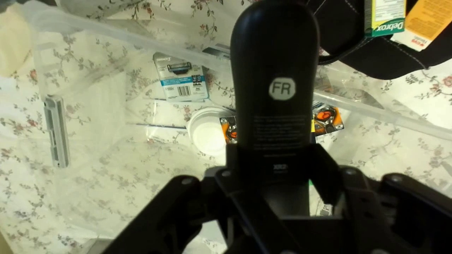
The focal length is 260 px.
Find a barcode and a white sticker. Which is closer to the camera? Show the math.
Barcode: pixel (182, 89), depth ≈ 57.8 cm
White sticker: pixel (281, 88), depth ≈ 13.2 cm
Depths: 13.2 < 57.8
Closer: white sticker
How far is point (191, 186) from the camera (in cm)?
11.3
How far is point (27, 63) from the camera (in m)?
0.658
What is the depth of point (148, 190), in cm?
77.9
